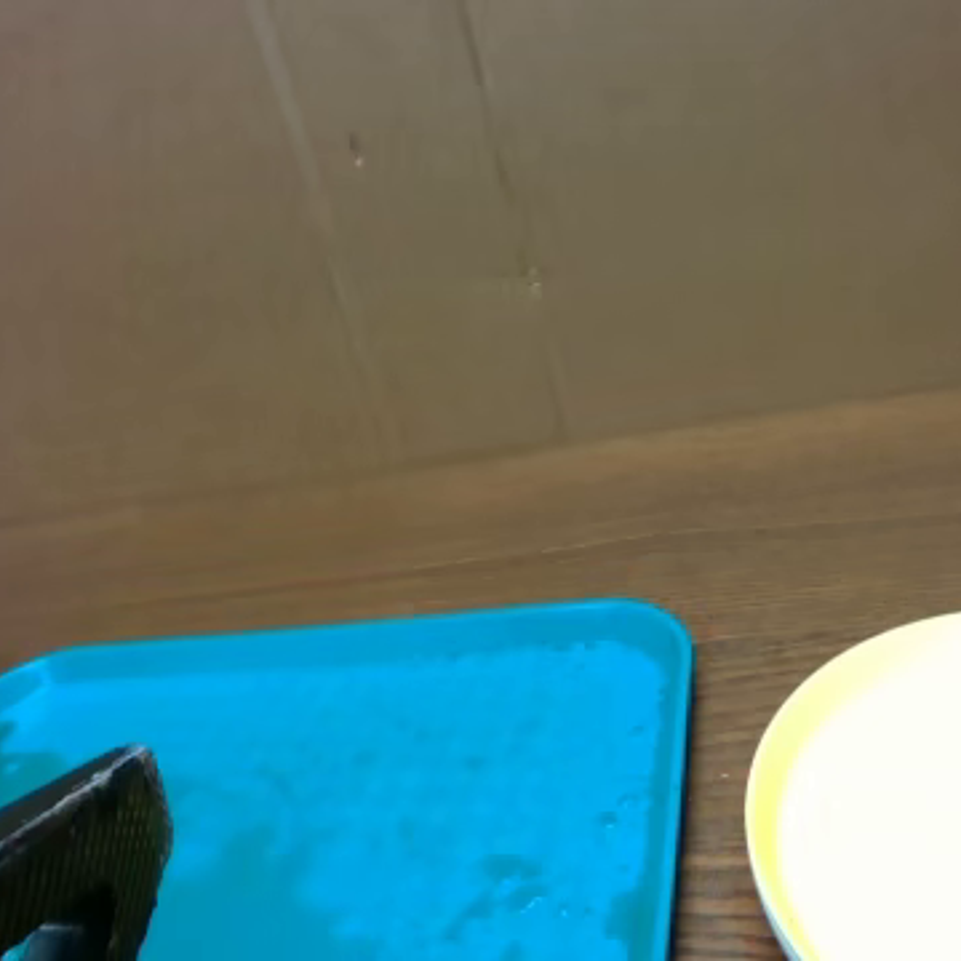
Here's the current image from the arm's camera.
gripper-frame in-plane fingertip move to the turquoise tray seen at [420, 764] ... 68 mm left, 195 mm down.
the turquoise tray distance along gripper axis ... 214 mm.
